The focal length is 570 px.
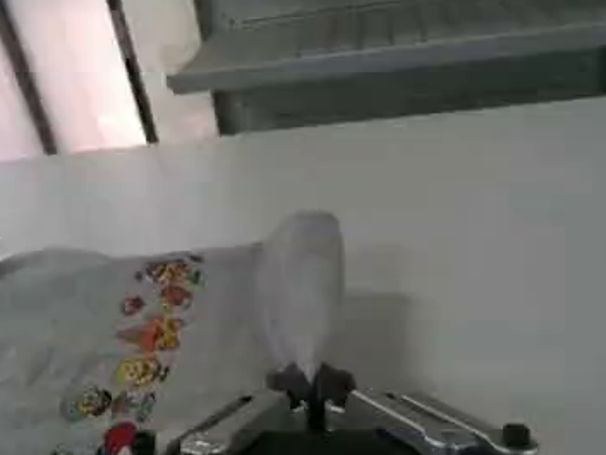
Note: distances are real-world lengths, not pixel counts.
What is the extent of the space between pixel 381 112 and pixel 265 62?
44.3cm

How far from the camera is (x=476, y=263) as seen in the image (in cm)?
31.1

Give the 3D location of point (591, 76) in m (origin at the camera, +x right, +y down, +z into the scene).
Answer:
(0.655, -0.342, 1.314)

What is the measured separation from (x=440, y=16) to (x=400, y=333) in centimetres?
101.3

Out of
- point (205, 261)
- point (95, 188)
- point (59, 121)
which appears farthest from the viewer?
point (59, 121)

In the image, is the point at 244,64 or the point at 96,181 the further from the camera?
the point at 244,64

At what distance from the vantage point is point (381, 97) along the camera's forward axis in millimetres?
1399

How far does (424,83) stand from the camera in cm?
136.5

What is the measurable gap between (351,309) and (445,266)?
6.2 centimetres

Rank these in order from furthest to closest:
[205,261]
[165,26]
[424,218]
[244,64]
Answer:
[165,26]
[244,64]
[424,218]
[205,261]

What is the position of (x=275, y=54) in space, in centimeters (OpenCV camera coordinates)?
(-5.3, -32.7, 110.0)

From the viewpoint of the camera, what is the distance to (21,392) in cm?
24.9

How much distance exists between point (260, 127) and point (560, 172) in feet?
3.757

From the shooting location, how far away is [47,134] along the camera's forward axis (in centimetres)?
187.4

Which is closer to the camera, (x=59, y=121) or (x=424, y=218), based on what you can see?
(x=424, y=218)

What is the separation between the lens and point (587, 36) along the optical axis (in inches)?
37.73

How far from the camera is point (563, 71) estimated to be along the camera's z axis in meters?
1.314

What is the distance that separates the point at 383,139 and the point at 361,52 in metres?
0.586

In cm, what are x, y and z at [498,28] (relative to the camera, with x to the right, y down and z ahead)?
(34.0, -34.5, 101.2)

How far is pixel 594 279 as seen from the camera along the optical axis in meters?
0.286

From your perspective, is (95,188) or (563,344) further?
(95,188)

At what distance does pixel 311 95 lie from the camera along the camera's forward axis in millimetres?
1423

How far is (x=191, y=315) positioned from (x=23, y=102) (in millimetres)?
1822
